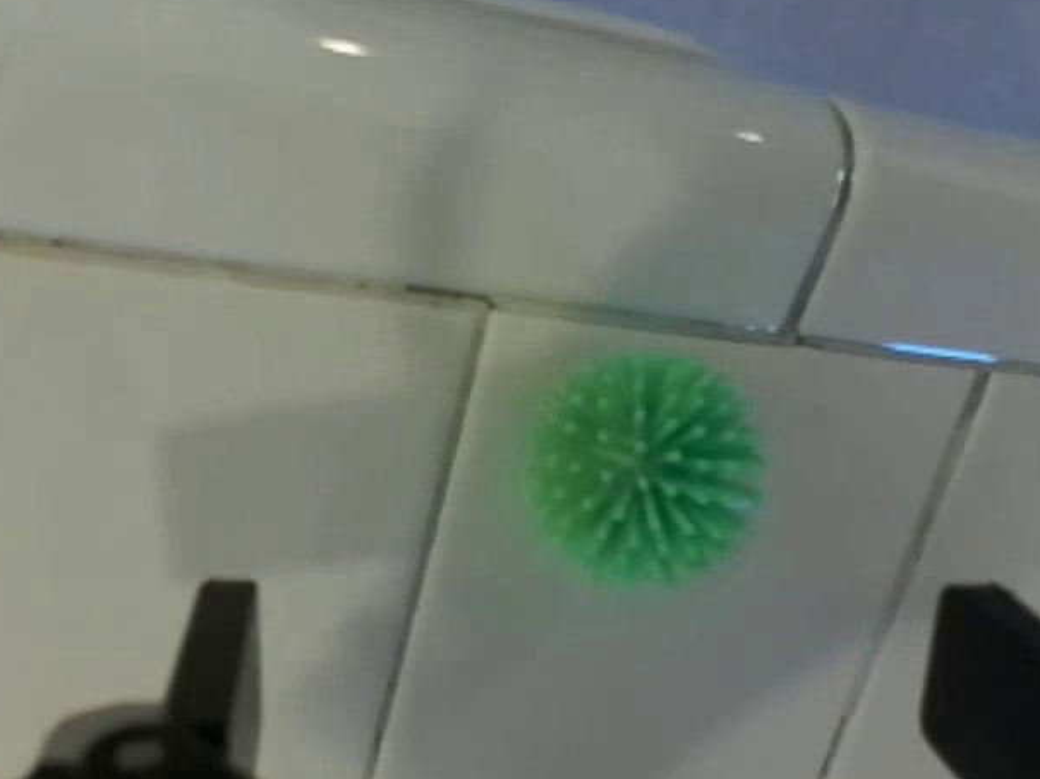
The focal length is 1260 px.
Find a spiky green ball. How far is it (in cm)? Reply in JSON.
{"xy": [646, 462], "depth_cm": 19.4}
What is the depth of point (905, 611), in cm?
26.9
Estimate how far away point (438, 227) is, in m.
0.20
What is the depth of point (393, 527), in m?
0.22
